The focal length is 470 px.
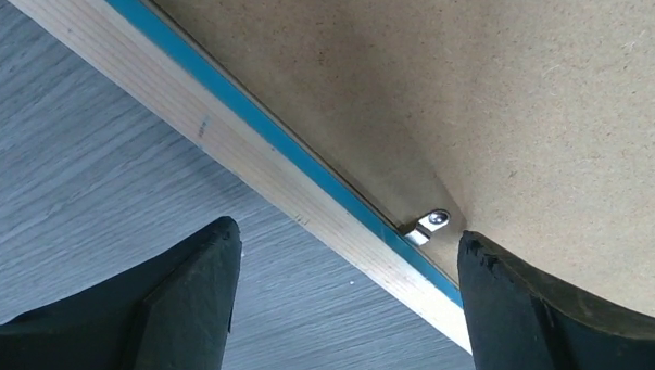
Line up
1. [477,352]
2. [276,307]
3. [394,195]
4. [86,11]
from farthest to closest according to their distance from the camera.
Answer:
1. [276,307]
2. [394,195]
3. [477,352]
4. [86,11]

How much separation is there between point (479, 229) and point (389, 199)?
34mm

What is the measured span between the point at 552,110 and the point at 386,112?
4.4cm

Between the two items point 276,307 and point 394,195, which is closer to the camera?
point 394,195

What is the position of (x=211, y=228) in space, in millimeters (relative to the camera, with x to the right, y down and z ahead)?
(-34, 13, 141)

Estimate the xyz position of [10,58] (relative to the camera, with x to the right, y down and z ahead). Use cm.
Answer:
(-7.9, -3.2, 12.2)

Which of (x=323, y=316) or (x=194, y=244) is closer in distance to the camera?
(x=194, y=244)

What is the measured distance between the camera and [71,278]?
0.629 feet

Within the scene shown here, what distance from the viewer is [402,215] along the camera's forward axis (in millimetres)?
151

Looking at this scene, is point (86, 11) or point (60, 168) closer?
point (86, 11)

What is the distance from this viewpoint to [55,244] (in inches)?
6.93

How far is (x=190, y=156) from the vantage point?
0.476 ft

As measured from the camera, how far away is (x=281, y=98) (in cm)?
12.2

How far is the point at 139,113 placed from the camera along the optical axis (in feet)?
0.44

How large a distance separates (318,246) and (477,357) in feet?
0.23

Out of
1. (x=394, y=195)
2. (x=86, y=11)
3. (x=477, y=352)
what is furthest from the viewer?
(x=394, y=195)

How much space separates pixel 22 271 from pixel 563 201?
199 mm

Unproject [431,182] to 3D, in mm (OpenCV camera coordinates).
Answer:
(32, -1, 140)

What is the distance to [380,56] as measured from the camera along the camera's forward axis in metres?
0.11

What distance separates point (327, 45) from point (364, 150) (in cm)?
3.4

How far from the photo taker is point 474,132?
0.412 ft

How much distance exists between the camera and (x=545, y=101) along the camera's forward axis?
117 mm

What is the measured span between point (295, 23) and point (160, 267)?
6.3 cm
